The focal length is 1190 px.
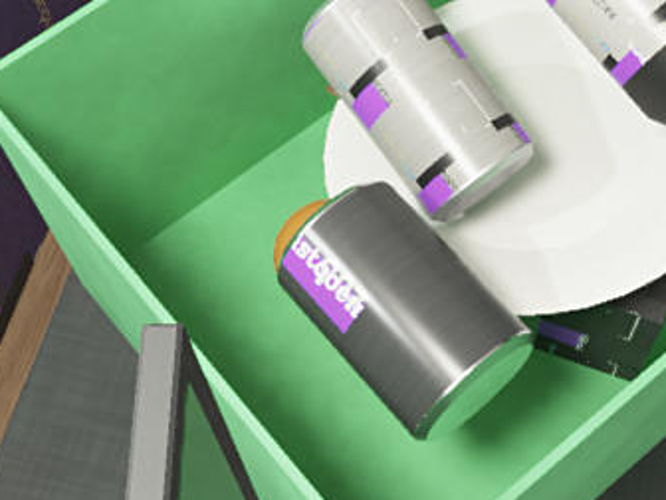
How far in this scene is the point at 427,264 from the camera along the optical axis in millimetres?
544

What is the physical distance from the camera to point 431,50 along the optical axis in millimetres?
592

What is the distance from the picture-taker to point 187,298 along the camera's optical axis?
732mm

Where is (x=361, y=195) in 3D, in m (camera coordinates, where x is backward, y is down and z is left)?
(-0.560, -0.026, -0.014)

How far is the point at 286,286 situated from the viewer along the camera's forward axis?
0.574 m

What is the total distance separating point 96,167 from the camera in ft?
2.149

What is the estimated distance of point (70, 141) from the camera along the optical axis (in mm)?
623

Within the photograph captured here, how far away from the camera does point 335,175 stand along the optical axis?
66.4 cm

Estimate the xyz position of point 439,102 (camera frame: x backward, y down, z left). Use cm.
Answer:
(-58.6, -7.3, -5.2)

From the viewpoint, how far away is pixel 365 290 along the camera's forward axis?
542 millimetres

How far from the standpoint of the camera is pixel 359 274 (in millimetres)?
544

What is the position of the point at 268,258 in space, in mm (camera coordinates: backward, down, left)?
(-741, 5, 40)
